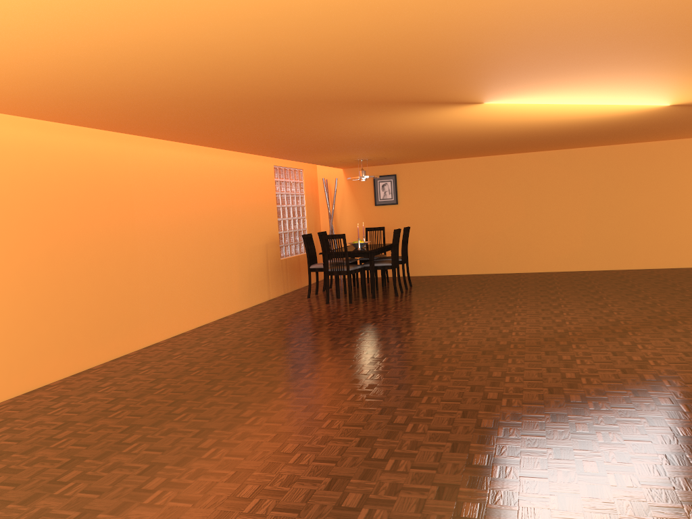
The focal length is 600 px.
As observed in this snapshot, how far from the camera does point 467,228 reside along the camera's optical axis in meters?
8.86

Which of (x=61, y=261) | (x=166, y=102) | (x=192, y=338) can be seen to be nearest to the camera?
(x=166, y=102)

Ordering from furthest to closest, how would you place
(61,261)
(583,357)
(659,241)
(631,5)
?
(659,241) → (61,261) → (583,357) → (631,5)

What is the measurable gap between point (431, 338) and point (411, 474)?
8.06 feet

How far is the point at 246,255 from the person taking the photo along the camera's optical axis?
277 inches

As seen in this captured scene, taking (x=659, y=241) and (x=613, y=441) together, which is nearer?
(x=613, y=441)

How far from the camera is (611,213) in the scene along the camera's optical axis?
826 cm

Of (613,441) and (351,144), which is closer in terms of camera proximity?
(613,441)

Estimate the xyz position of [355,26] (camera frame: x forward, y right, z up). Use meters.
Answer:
(2.18, 0.03, 0.85)

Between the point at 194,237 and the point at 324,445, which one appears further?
the point at 194,237

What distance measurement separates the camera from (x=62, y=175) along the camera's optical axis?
432 cm

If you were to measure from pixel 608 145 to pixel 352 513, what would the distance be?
24.5 ft

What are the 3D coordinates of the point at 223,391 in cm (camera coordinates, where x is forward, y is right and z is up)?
(367, -75, -81)

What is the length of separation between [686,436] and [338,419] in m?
1.56

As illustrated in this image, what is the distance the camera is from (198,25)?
2.06 metres

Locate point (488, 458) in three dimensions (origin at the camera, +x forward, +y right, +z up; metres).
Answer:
(2.46, 0.58, -0.82)

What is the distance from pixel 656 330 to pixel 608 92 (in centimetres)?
183

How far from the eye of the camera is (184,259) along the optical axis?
5.77 m

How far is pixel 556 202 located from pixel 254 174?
13.9 ft

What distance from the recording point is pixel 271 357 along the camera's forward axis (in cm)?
448

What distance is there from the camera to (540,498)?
2.10 metres

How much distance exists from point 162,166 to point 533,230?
17.6 ft

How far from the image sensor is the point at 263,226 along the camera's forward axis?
7491mm
